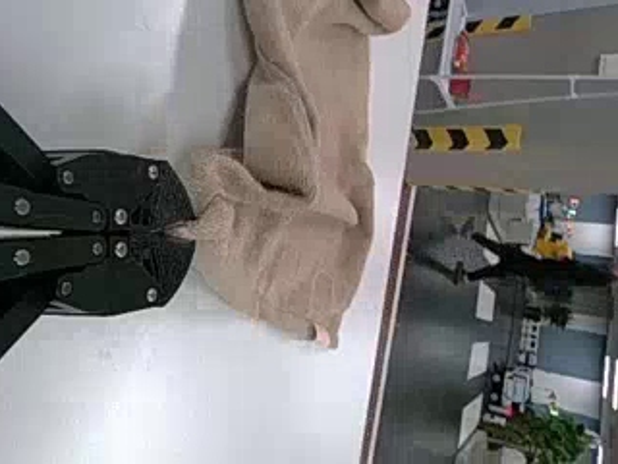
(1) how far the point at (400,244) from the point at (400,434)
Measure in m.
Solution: 1.66 metres
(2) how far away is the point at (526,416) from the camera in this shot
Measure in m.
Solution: 8.07 metres
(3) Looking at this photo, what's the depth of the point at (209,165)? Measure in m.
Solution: 0.27 metres
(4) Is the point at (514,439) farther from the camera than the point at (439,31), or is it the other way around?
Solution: the point at (514,439)
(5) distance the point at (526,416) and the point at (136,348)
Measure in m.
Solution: 9.68 metres
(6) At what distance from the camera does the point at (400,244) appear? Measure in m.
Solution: 3.03 metres
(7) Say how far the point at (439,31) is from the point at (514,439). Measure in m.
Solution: 7.48 metres
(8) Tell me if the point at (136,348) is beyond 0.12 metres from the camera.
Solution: yes
